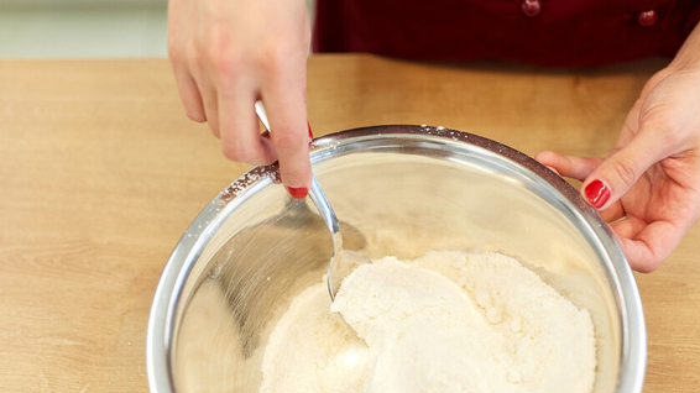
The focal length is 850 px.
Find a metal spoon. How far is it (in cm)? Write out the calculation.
Pixel: (325, 209)
Edges: (259, 100), (348, 273)
Span in the image = √((348 - 259)² + (273 - 100)²) = 195 px
Actual span ≈ 11.5 cm
Depth = focal length × actual span / span in the image = 850 × 11.5 / 195 = 50.1 cm
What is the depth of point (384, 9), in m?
0.594
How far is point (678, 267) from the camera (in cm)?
53.3
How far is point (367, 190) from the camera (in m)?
0.513
